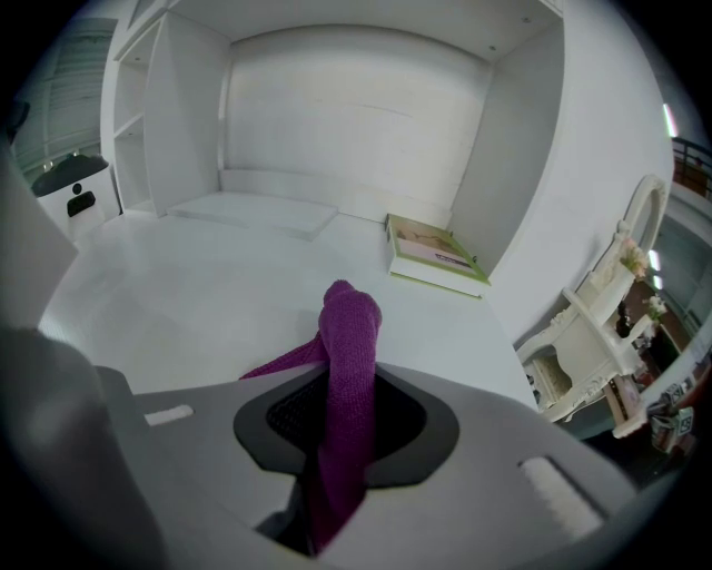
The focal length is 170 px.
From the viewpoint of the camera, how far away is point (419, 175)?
36.4 centimetres

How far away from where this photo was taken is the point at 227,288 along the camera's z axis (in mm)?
155

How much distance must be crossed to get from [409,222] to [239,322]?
385mm

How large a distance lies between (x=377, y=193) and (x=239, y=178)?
40.5 centimetres

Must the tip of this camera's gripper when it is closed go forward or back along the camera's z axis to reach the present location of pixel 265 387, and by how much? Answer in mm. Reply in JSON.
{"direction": "back", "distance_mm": 42}

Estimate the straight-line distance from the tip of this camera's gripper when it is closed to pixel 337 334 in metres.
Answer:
0.028

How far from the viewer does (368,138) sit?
13.06 inches

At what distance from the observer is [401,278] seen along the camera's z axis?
0.234 meters

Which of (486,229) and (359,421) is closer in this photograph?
(359,421)

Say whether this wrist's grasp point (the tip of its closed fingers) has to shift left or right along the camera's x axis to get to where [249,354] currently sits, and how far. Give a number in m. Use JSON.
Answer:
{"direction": "left", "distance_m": 0.073}

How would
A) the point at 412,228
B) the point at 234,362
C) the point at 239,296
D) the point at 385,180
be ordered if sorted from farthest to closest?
the point at 385,180 > the point at 412,228 > the point at 239,296 > the point at 234,362

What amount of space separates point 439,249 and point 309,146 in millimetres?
398

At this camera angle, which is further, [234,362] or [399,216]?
[399,216]

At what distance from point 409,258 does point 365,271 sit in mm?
63

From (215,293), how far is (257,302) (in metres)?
0.051

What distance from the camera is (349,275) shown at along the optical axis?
0.713 ft

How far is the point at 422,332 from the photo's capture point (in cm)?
16.4

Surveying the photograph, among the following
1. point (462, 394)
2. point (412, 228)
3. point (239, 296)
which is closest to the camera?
point (462, 394)

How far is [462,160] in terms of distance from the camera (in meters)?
0.321

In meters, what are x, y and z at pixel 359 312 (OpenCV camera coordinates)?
(0.003, 0.019, 0.095)

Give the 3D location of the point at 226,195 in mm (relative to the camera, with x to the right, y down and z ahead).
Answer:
(-364, -241, 383)

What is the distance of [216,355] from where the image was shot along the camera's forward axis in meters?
0.102

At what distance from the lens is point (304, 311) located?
0.515 ft

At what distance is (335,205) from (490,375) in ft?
1.485

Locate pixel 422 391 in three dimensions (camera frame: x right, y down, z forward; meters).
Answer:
(0.031, 0.050, 0.065)

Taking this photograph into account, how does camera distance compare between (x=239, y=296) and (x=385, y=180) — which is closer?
(x=239, y=296)

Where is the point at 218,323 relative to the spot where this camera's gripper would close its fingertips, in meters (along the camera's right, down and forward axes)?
(-0.113, -0.014, 0.017)
